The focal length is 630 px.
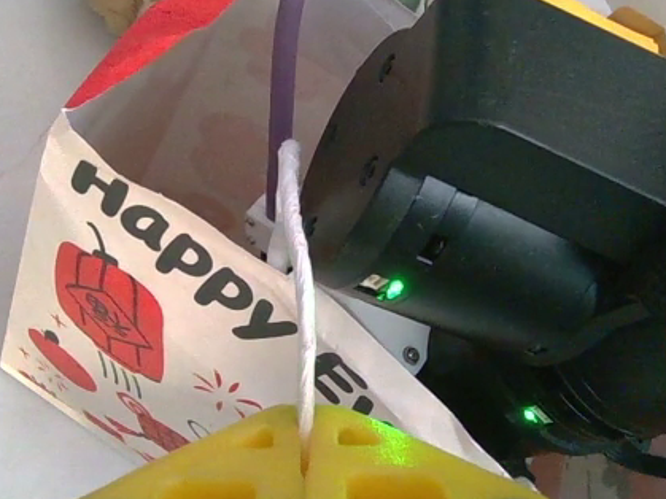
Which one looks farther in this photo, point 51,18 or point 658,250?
point 51,18

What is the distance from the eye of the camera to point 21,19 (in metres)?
0.424

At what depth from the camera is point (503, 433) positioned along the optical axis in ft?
0.623

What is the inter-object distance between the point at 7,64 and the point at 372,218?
15.64 inches

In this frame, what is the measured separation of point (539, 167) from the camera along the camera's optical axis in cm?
9.8

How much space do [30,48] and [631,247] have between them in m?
0.431

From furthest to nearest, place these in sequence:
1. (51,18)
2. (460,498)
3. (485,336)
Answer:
(51,18), (485,336), (460,498)

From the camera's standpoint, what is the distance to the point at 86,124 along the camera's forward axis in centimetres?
14.8

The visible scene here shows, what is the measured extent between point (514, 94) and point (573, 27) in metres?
0.028

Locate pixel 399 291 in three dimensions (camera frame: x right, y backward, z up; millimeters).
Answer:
(12, -120, -8)

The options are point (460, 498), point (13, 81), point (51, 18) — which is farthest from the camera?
point (51, 18)

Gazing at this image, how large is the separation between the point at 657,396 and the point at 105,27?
1.448ft

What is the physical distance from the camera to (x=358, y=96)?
0.135 metres

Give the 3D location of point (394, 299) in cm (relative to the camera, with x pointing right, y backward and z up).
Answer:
(1.2, -12.3, -1.0)

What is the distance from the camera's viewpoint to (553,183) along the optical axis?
100 mm

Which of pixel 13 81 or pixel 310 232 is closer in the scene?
pixel 310 232

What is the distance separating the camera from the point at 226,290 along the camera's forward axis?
151mm

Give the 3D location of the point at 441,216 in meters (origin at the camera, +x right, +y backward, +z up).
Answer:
(0.018, -0.108, 0.006)

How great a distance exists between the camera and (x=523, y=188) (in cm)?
10.2

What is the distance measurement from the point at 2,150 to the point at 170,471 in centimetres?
37.8

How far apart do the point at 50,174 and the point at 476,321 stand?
0.344 ft

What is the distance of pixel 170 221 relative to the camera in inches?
5.58

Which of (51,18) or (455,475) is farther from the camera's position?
(51,18)
